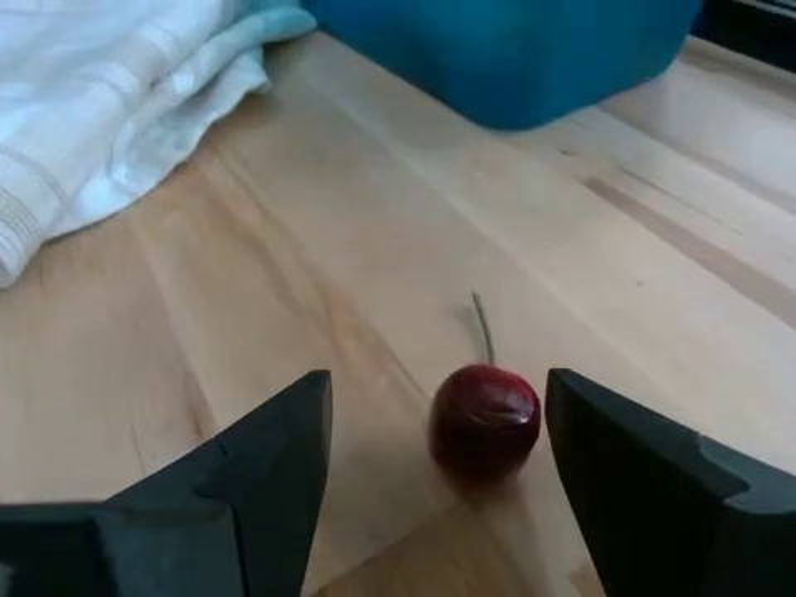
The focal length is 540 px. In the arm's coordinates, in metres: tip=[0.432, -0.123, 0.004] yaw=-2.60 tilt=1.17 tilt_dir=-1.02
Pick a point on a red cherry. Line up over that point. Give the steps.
Red cherry: pixel (486, 420)
Spot straight below the gripper: (447, 389)
Error right in the picture ≈ 0.006 m
Error up in the picture ≈ -0.011 m
Picture right, in the arm's axes = (cos(yaw), sin(yaw)) = (cos(-2.60), sin(-2.60)) = (-0.857, -0.516)
Picture up, in the arm's axes = (-sin(yaw), cos(yaw)) = (0.516, -0.857)
Move = error right × picture right + error up × picture up = 0.006 × (-0.857, -0.516) + (-0.011) × (0.516, -0.857) = (-0.011, 0.006) m
Target = tip + move = (0.432, -0.123) + (-0.011, 0.006) = (0.421, -0.117) m
Distance to move = √((-0.011)² + 0.006²) = 0.013 m
Lined up to begin with (within 0.02 m)? 0.013 < 0.02, so yes
